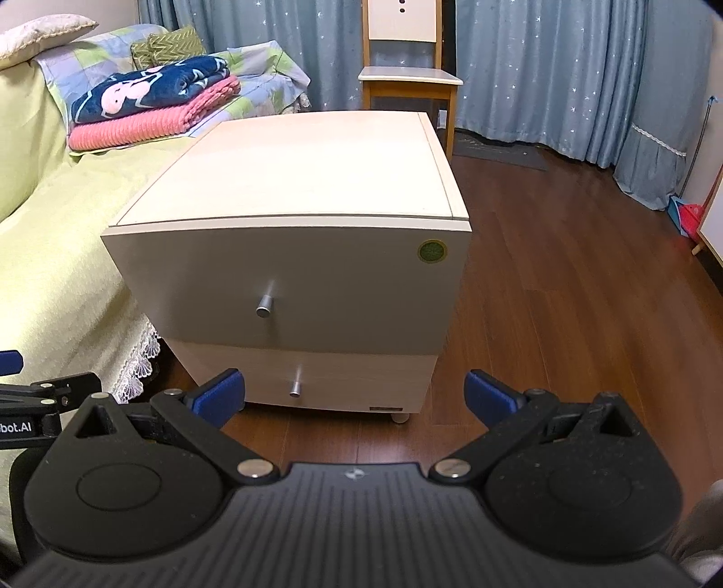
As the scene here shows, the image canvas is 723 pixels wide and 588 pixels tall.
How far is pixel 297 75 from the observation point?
55.32 inches

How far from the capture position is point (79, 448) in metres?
0.05

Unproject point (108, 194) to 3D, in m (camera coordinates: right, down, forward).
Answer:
(-0.511, -0.222, 0.543)

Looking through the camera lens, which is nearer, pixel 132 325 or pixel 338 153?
pixel 338 153

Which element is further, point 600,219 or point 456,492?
point 600,219

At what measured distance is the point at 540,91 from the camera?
1441 millimetres

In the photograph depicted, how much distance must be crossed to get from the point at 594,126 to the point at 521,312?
1.51 m

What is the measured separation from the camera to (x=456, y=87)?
1.02 meters

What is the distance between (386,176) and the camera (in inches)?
13.72

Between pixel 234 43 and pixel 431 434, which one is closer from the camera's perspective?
pixel 431 434

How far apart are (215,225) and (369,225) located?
0.16m

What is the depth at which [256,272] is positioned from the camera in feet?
1.19

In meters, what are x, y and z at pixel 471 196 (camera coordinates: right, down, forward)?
(0.474, -0.427, 1.287)

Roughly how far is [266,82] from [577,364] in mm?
1586

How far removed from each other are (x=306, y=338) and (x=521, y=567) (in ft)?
1.38

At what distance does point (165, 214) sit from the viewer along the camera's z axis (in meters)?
0.33

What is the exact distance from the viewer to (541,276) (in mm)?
955
